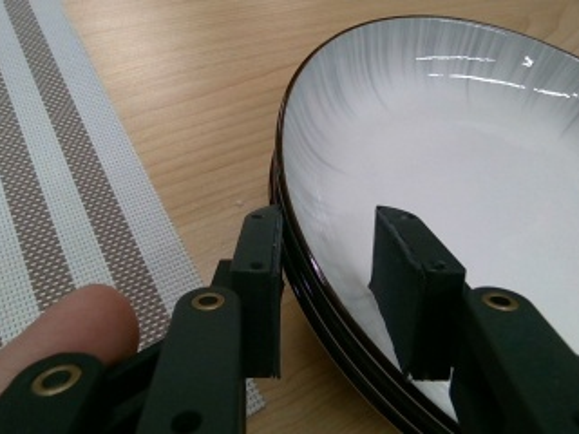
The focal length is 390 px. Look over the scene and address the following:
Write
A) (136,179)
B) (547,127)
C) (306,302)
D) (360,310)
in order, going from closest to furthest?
(306,302) → (360,310) → (136,179) → (547,127)

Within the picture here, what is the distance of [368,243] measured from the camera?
0.137m

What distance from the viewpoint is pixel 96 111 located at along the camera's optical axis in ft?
0.567

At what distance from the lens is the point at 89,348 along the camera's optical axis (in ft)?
0.215

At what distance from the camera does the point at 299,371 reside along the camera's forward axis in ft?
0.417

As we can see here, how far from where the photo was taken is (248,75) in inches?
8.08

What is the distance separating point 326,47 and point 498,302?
10.3cm

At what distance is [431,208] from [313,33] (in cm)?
13.9

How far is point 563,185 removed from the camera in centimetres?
18.4

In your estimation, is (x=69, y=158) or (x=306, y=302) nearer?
(x=306, y=302)

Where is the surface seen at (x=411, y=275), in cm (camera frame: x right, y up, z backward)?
(2.3, -1.1, -7.5)

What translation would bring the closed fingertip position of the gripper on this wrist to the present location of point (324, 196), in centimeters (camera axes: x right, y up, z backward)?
(0.1, 1.5, -2.5)

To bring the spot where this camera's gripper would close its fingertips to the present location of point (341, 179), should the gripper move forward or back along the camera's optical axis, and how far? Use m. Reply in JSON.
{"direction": "forward", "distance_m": 0.036}

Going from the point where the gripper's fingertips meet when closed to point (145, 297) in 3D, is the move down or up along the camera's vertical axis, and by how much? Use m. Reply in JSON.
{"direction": "down", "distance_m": 0.019}

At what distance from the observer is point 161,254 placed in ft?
0.460

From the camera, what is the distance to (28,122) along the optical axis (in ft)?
0.535

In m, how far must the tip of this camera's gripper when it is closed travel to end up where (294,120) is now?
0.040

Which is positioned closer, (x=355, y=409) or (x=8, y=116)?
(x=355, y=409)

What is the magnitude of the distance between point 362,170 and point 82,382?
5.01 inches

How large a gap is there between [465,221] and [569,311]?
0.167 feet

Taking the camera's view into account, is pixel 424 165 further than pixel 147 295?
Yes

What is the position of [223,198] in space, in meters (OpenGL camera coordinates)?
(-0.027, 0.008, -0.159)

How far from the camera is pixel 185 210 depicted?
15.3 cm

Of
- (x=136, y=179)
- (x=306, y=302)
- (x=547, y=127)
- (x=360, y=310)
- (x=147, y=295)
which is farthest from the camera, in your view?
(x=547, y=127)

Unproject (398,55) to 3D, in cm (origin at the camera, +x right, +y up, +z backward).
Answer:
(4.8, 7.0, -17.0)

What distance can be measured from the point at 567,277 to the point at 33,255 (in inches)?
8.03

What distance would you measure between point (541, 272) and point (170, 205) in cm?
15.3
